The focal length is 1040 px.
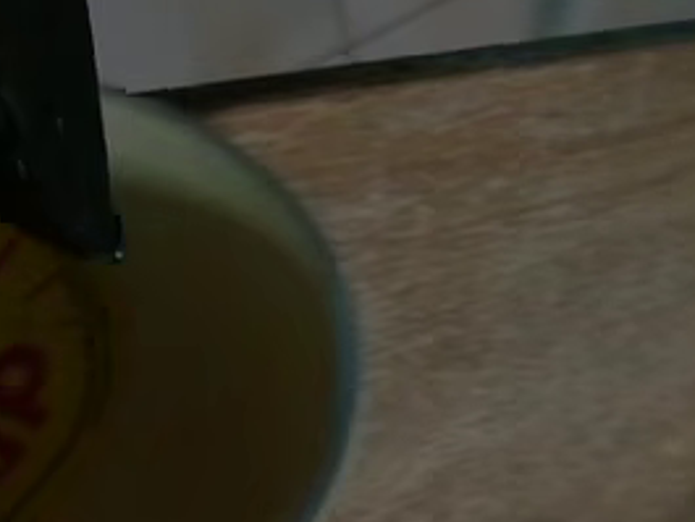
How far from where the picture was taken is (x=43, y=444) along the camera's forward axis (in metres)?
0.138

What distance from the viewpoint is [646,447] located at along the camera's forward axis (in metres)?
0.339

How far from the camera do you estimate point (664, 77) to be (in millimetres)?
233

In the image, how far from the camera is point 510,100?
0.689 ft

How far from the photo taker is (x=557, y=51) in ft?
0.707

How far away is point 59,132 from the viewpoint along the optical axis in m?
0.091

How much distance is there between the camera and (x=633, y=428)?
326mm

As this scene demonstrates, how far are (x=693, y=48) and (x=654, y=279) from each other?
0.226 ft

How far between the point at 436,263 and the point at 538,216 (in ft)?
0.091

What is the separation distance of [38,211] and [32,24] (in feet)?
0.054

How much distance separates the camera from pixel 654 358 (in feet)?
1.003

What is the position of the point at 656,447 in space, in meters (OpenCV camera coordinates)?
(0.103, 0.062, 0.344)

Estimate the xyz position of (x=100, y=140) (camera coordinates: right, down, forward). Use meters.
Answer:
(-0.024, -0.011, 0.102)

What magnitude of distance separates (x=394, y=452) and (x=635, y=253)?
0.079 meters

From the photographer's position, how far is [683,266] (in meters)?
0.282

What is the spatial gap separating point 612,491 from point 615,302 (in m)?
0.101

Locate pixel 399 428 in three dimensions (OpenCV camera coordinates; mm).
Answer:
(13, 42, 258)
